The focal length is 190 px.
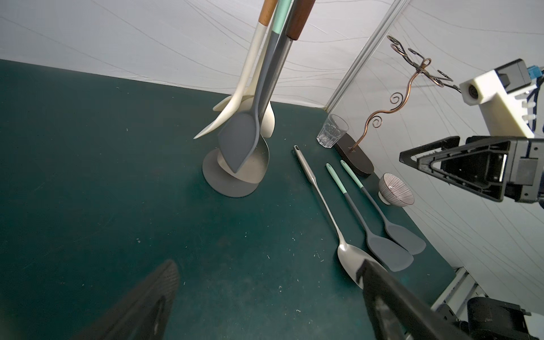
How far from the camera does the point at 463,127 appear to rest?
1.808 ft

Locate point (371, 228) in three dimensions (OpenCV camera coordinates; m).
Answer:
(0.280, 0.165, 0.519)

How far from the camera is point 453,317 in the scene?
43.2cm

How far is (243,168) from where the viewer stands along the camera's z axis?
370 mm

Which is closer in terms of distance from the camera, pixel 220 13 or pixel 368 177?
pixel 220 13

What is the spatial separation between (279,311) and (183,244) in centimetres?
18.8

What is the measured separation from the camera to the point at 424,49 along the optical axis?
24.16 inches

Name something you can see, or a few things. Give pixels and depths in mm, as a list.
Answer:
- grey spatula [240, 140]: 322 mm

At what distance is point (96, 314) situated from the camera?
23.1cm

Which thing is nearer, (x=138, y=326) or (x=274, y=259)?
(x=138, y=326)

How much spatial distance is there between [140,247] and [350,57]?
2.850 ft

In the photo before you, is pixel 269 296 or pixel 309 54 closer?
pixel 269 296

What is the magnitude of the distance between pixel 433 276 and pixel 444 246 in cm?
16.7

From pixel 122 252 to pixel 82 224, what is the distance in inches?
2.82

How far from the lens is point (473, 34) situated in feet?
1.714

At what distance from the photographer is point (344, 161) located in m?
0.673

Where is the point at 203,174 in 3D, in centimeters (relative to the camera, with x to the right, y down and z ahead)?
(-14.2, 2.2, 41.2)

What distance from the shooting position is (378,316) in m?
0.083
